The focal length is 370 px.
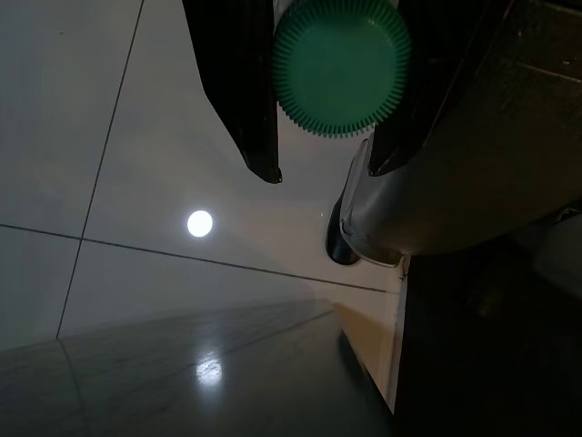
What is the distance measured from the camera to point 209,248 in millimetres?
619

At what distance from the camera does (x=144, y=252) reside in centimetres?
61.7

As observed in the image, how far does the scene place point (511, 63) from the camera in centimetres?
9.0

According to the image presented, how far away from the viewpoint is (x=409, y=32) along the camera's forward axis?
73 mm

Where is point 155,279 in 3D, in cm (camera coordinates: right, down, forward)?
(-22.9, 11.0, 61.7)

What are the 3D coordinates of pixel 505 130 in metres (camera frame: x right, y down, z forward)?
(0.063, -0.025, 0.108)

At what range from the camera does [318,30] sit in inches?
2.85

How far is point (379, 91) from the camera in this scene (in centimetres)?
8.0

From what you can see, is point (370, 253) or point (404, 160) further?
point (370, 253)

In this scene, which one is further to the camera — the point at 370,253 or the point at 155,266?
the point at 155,266

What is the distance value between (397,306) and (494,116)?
1.875 feet

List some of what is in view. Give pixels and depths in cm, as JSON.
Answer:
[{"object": "green ribbed cap", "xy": [341, 65], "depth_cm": 7.7}]

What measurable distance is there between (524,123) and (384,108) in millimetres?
51

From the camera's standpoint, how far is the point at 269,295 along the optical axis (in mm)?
622

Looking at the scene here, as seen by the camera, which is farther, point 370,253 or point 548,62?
point 370,253

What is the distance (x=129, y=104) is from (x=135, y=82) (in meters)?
0.038

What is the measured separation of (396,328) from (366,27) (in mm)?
621

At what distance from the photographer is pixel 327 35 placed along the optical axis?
7.3 cm
